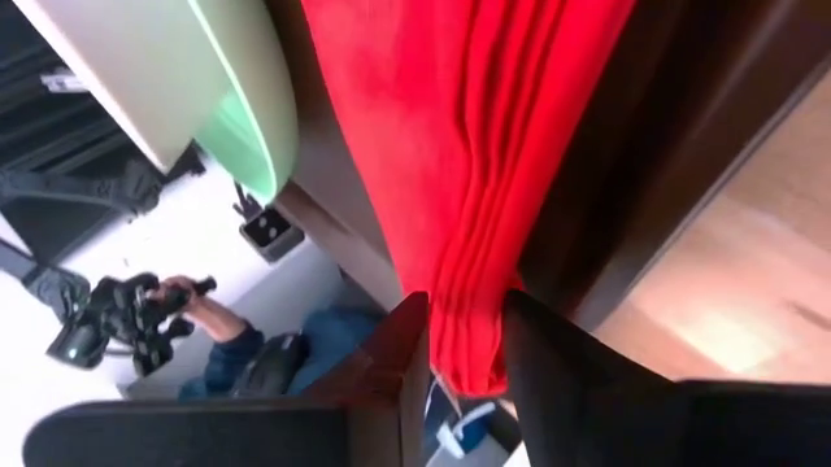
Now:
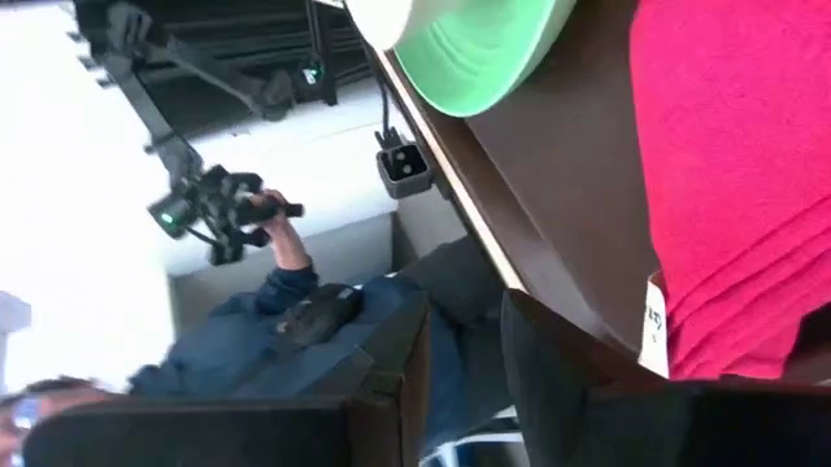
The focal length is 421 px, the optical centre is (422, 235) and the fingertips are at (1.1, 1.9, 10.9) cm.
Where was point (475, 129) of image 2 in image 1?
[301, 184]
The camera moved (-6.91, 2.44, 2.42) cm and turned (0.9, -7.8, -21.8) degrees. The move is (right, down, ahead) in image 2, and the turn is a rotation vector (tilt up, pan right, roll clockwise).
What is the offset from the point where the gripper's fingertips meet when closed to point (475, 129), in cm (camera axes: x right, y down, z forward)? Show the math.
In image 1: (301, 184)
Lens distortion: small
Corrected for the turn = (301, 184) rotated by (-0.9, 7.8, 21.8) degrees = (385, 162)
Disparity in x = 385 - 475 = -90 px
Pixels from centre = 385 - 422 = -37 px
Depth = (focal length * move right - pixels from centre * move ahead) / disparity = (421 * (-6.91) - (-37) * 2.42) / (-90) = (-2909.11 - (-89.54)) / (-90) = -2819.57 / (-90) = 31.3 cm
Right of the camera = (x - centre x) * depth / focal length = (475 - 422) * 31.3 / 421 = 3.9 cm
Down from the camera = (y - centre y) * depth / focal length = (129 - 235) * 31.3 / 421 = -7.9 cm
Offset = (right, down, depth) - fingertips = (3.9, -7.9, 31.3) - (1.1, 1.9, 10.9) = (2.8, -9.8, 20.4) cm
Between the fingers? no
